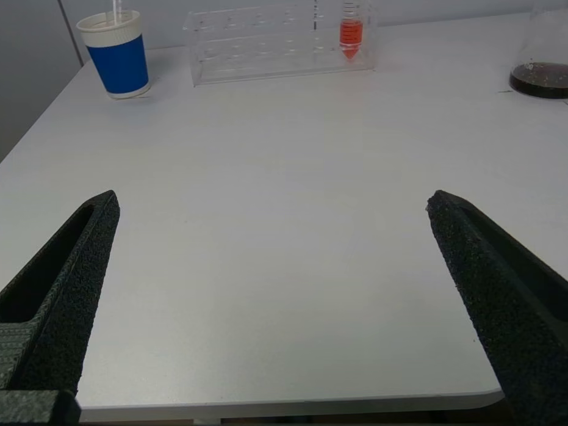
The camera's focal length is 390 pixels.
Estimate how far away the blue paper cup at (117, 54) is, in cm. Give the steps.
Real size: about 6.5 cm
Edge pixels: (92, 58), (144, 51)
Size in pixels = sqrt((144 - 92)^2 + (58 - 51)^2) = 52 px
Distance = focal length * real size / size in pixels = 390 * 6.5 / 52 = 48.8 cm
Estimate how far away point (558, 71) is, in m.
0.412
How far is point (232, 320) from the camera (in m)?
0.247
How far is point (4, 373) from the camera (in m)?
0.064
